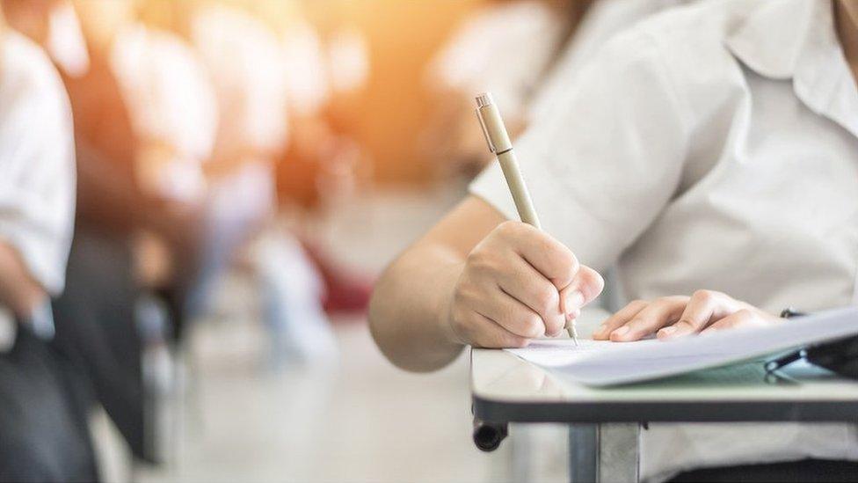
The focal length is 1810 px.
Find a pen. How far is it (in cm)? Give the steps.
Position in the image: (508, 166)
Edge pixels: (480, 94), (577, 344)
Apparent size = sqrt((577 - 480)^2 + (344 - 94)^2) = 268 px
Actual size ≈ 13.8 cm
Distance from the camera = focal length * actual size / apparent size = 1810 * 13.8 / 268 = 93.2 cm
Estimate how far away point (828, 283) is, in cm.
106.9
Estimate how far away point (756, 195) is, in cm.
109.1
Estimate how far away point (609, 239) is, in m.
1.104
